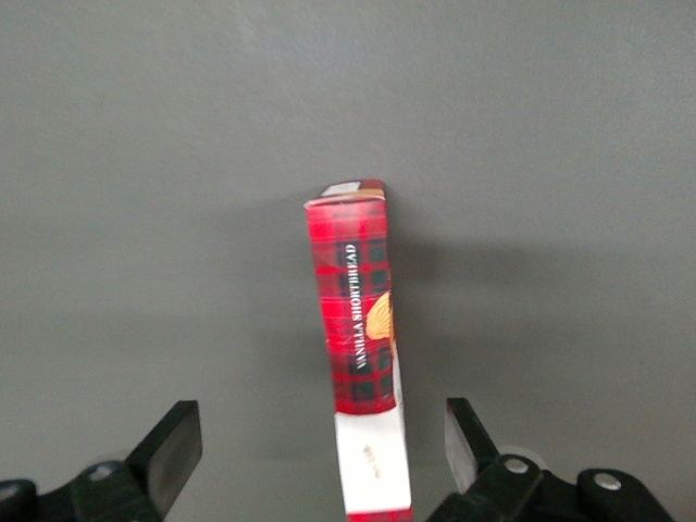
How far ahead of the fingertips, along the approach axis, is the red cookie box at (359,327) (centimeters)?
About 7.2cm

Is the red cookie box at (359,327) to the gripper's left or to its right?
Right

